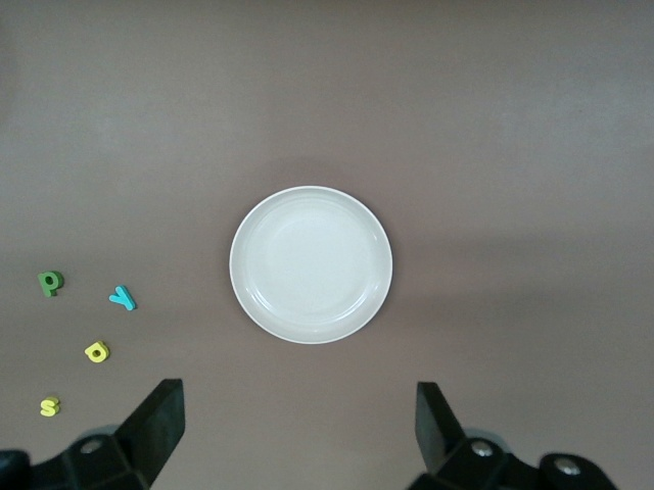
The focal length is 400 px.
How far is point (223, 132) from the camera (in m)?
0.478
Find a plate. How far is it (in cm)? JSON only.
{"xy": [312, 259], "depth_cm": 50.0}
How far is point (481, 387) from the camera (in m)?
0.533
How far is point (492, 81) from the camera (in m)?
0.465
